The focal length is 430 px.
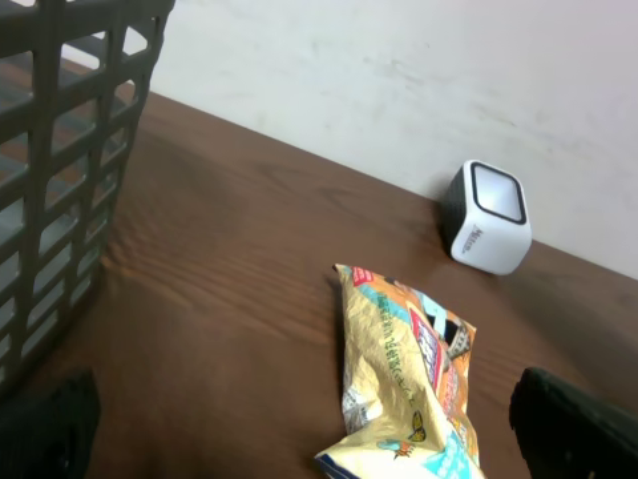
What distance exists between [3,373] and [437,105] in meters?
0.537

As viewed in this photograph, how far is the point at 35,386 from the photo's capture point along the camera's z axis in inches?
9.12

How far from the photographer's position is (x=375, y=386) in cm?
26.8

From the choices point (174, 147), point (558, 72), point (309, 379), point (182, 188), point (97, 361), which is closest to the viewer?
point (97, 361)

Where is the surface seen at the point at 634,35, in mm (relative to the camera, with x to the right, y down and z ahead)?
(366, -237, 511)

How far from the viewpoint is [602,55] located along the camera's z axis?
525 millimetres

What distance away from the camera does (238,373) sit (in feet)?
0.948

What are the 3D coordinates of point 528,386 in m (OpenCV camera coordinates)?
(0.043, 0.030, 0.090)

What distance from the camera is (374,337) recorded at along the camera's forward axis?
0.287 metres

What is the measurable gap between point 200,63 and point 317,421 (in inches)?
18.67

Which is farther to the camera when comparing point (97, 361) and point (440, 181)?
point (440, 181)

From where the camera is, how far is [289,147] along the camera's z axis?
60.3 cm

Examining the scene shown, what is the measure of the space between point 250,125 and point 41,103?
1.607 ft

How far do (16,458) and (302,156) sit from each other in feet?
1.795

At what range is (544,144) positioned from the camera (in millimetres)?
590

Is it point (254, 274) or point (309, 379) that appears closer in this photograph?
point (309, 379)

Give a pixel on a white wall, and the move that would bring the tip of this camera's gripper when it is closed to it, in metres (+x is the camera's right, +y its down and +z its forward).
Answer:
[407, 67], offset (0.115, -0.251, 0.452)

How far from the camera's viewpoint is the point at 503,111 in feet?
1.866
